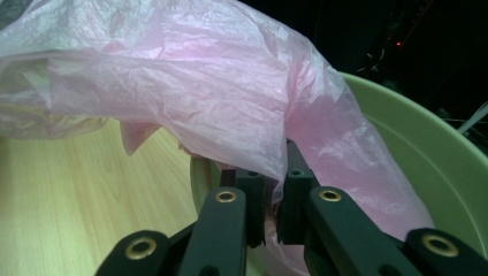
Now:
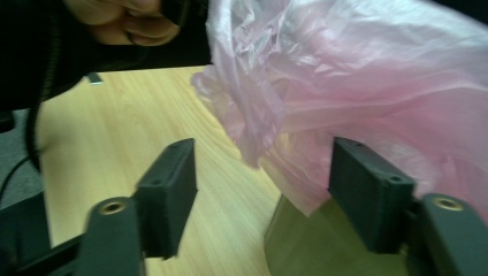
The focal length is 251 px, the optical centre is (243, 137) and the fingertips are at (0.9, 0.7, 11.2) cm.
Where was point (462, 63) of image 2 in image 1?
[227, 119]
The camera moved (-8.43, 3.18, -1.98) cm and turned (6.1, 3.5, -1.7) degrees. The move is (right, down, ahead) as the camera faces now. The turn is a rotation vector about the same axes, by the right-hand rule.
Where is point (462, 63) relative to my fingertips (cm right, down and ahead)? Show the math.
Same point in image 1: (227, 119)
Lens distortion: small
With the camera's turn undone = (227, 119) rotated by (-6.1, -3.5, 1.7) degrees = (212, 145)
Shift in x = 212 − 462 = -250 px
Pixels from centre = 212 − 243 = -31 px
Depth = (focal length × move right − pixels from centre × move ahead) ÷ shift = (251 × (-8.43) − (-31) × (-1.98)) ÷ (-250) = (-2115.93 − 61.38) ÷ (-250) = -2177.31 ÷ (-250) = 8.7 cm
Right of the camera = (x − centre x) × depth ÷ focal length = (462 − 243) × 8.7 ÷ 251 = 7.6 cm
Down from the camera = (y − centre y) × depth ÷ focal length = (63 − 137) × 8.7 ÷ 251 = -2.6 cm
Offset = (right, down, depth) − fingertips = (7.6, -2.6, 8.7) − (0.9, 0.7, 11.2) = (6.7, -3.3, -2.5) cm
Between the fingers? no
